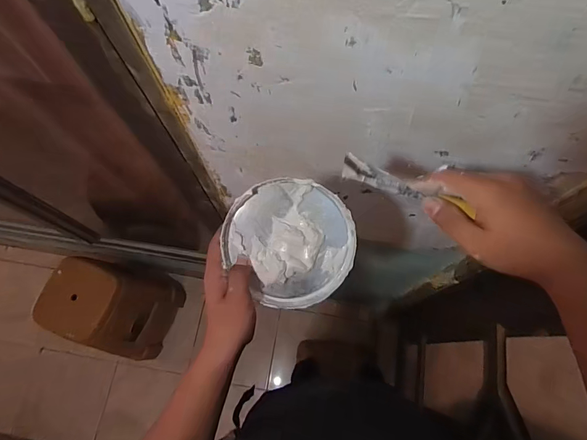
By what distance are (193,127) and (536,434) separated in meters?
0.797

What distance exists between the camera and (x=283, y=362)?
1804mm

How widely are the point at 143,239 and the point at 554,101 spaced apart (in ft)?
5.456

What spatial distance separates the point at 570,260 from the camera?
316mm

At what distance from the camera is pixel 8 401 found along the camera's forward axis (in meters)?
1.711

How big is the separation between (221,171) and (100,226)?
4.033 ft

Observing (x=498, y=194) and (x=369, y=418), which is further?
(x=369, y=418)

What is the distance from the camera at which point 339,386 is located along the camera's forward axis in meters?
1.465

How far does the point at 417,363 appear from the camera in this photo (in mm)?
1415

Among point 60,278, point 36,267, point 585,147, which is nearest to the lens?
point 585,147

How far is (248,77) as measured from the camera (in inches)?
17.24

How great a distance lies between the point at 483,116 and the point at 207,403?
0.453 m

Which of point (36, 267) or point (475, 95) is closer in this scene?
point (475, 95)

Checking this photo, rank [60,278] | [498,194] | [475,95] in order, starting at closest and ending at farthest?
[498,194] < [475,95] < [60,278]

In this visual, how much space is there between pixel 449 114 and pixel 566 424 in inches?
21.58

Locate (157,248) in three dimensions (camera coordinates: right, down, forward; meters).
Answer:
(-0.601, 0.127, 1.664)

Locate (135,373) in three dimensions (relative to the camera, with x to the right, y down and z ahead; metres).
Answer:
(-0.765, 0.744, 1.821)

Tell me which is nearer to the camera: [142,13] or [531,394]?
[142,13]

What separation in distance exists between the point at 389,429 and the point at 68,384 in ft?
4.796

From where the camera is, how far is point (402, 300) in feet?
4.757

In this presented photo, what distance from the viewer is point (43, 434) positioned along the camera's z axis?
1.671m

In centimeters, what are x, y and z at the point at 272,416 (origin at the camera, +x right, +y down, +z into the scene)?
(-7.9, 75.6, 144.9)

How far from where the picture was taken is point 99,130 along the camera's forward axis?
1321mm
